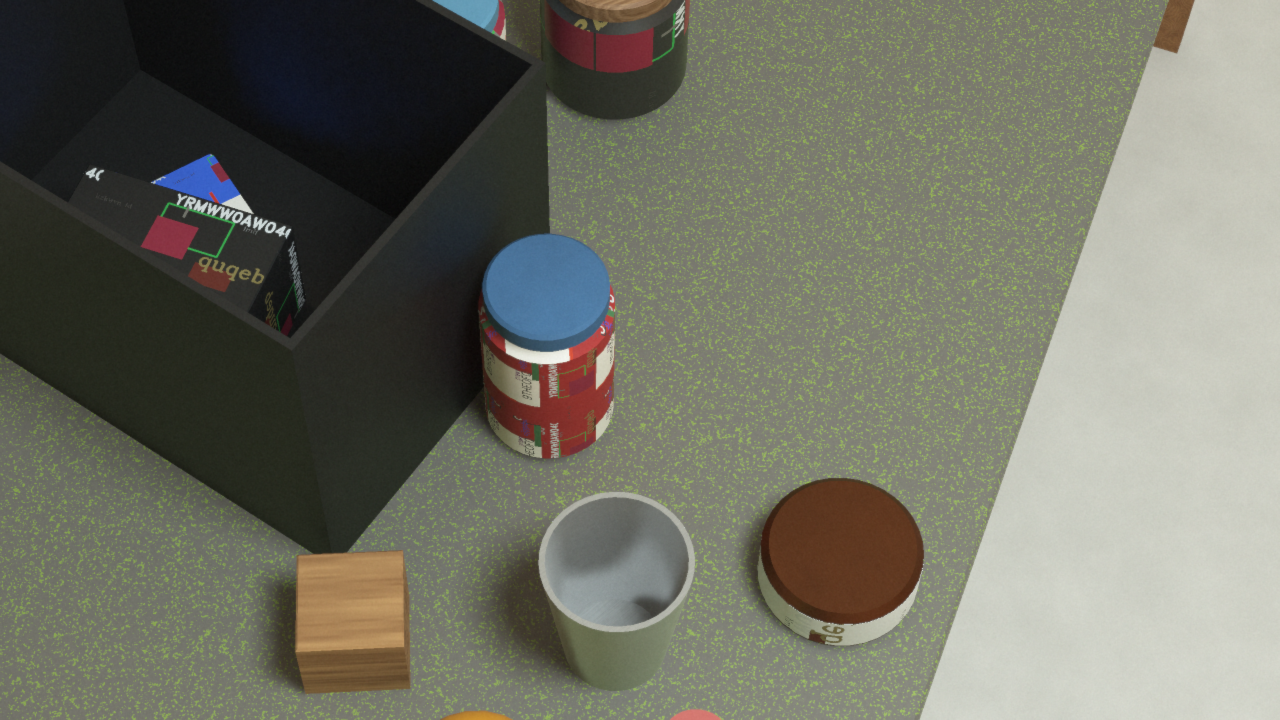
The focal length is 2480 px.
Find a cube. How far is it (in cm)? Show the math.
Location: (352, 621)
Opposite edges: (348, 553), (355, 691)
Size in the image = √((355 - 348)² + (691 - 553)²) = 138 px
Actual size ≈ 7.2 cm
Depth = focal length · actual size / size in the image = 2480 · 7.2 / 138 = 129.4 cm
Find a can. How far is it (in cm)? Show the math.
Location: (840, 561)
Opposite edges: (829, 644), (851, 479)
Size in the image = √((851 - 829)² + (644 - 479)²) = 166 px
Actual size ≈ 8.8 cm
Depth = focal length · actual size / size in the image = 2480 · 8.8 / 166 = 131.5 cm
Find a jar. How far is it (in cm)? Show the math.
Location: (547, 345)
Opposite edges: (481, 346), (614, 346)
Size in the image = 614 - 481 = 133 px
Actual size ≈ 6.8 cm
Depth = focal length · actual size / size in the image = 2480 · 6.8 / 133 = 126.8 cm
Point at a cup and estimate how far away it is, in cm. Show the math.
Location: (616, 585)
Opposite edges: (551, 611), (694, 565)
Size in the image = √((694 - 551)² + (611 - 565)²) = 150 px
Actual size ≈ 7.5 cm
Depth = focal length · actual size / size in the image = 2480 · 7.5 / 150 = 124.0 cm
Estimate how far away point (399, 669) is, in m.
1.256
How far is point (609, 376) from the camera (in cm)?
131.2
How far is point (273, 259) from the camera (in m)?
1.321
